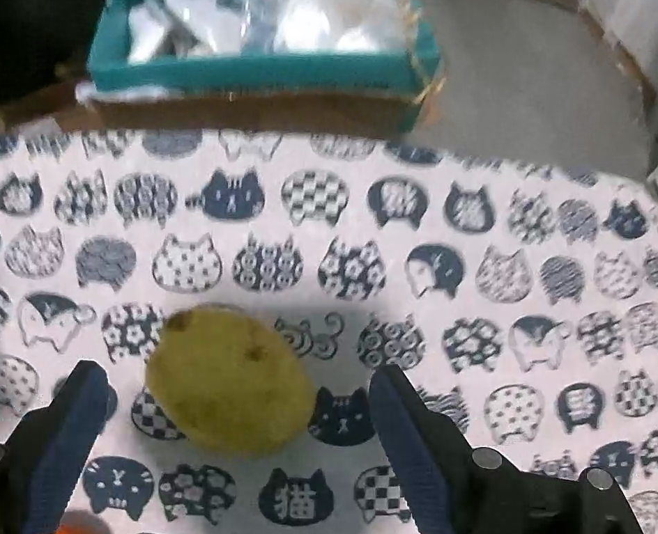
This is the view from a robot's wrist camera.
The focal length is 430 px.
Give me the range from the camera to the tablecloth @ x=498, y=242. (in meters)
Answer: 0.278
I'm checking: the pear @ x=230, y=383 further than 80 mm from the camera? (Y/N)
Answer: Y
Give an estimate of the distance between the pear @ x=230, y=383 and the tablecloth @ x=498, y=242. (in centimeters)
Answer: 20.0
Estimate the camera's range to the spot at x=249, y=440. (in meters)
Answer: 0.177
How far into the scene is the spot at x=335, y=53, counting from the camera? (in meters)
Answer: 0.367
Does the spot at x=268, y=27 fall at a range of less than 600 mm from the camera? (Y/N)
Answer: Y
